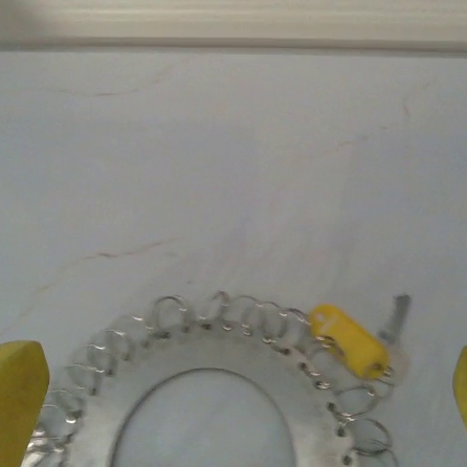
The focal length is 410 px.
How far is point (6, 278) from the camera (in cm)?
25.4
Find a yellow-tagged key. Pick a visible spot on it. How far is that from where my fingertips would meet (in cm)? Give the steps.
Where the fingertips would meet: pixel (249, 362), depth ≈ 9.4 cm
Yellow-tagged key: pixel (365, 354), depth ≈ 20.7 cm
Ahead = object depth - fingertip depth = 20.7 - 9.4 = 11.3 cm
Right of the fingertips ≈ 6.0 cm
Down from the fingertips ≈ 3.6 cm
Distance = sqrt(ahead^2 + right^2 + down^2) = sqrt(11.3^2 + 6.0^2 + 3.6^2) = 13.3 cm
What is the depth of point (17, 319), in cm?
23.7
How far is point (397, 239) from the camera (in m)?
0.257
